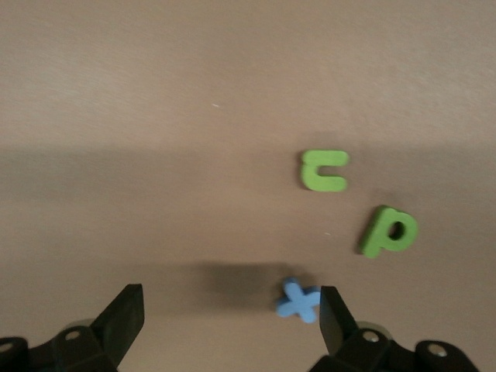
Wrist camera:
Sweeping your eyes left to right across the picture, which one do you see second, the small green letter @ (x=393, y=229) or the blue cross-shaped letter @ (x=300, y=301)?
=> the small green letter
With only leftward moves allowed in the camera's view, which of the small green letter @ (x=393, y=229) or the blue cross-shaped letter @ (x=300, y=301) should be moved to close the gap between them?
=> the small green letter
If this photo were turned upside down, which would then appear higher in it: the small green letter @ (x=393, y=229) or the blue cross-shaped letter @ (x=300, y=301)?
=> the blue cross-shaped letter
